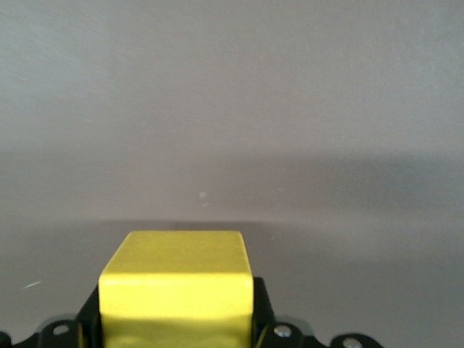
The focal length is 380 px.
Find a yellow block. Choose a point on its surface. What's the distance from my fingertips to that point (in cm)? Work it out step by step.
Where the fingertips would meet: at (184, 298), depth ≈ 16.4 cm
Yellow block: at (175, 290), depth ≈ 12.7 cm
Forward = object depth − fingertip depth = 12.7 − 16.4 = -3.7 cm
Right of the fingertips ≈ -0.1 cm
Down from the fingertips ≈ -1.6 cm
Total distance = √(forward² + right² + down²) = √((-3.7)² + (-0.1)² + (-1.6)²) = 4.0 cm
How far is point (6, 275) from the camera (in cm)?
21.2
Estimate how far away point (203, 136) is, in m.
0.200
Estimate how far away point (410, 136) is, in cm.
19.8
